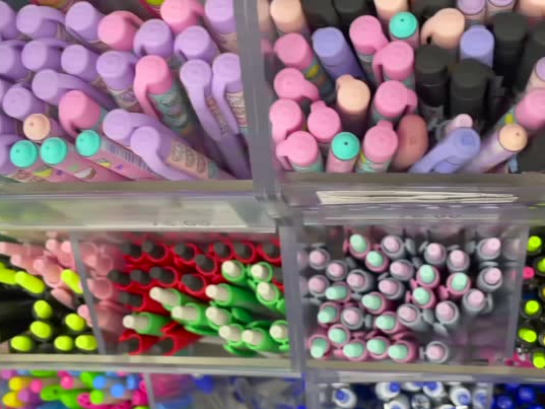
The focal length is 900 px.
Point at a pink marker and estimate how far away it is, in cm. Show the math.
Position in the image: (367, 42)
Endpoints: (365, 15), (369, 80)
Apparent size = sqrt((369 - 365)^2 + (80 - 15)^2) = 65 px
Actual size: about 3.0 cm
Distance = focal length * actual size / apparent size = 900 * 3.0 / 65 = 41.5 cm
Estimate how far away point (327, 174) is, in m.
0.421
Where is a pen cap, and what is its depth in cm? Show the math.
Position in the image: (431, 74)
Endpoints: (430, 45), (433, 106)
Apparent size = sqrt((433 - 430)^2 + (106 - 45)^2) = 61 px
Actual size: about 2.8 cm
Distance = focal length * actual size / apparent size = 900 * 2.8 / 61 = 41.3 cm
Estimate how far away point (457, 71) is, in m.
0.407
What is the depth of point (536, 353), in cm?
49.5
